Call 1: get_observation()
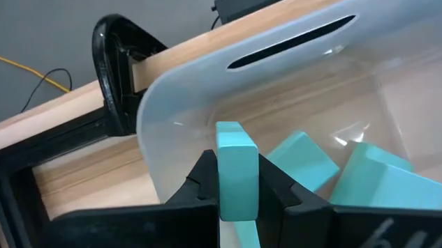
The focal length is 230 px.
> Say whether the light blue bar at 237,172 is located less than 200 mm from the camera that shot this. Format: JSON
{"estimate": true}
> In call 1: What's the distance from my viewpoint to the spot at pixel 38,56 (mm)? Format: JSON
{"estimate_mm": 1130}
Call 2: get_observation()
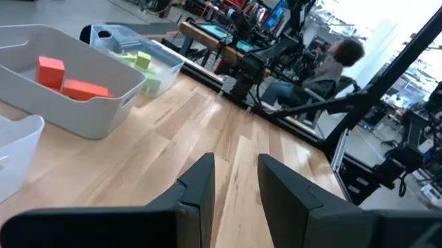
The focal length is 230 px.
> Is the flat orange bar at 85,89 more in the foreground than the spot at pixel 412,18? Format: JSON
{"estimate": true}
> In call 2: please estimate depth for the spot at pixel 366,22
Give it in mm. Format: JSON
{"estimate_mm": 3799}
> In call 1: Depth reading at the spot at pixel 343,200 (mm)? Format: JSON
{"estimate_mm": 126}
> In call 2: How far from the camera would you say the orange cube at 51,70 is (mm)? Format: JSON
{"estimate_mm": 323}
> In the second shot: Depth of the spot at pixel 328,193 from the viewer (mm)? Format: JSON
{"estimate_mm": 68}
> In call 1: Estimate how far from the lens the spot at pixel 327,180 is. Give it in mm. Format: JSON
{"estimate_mm": 121}
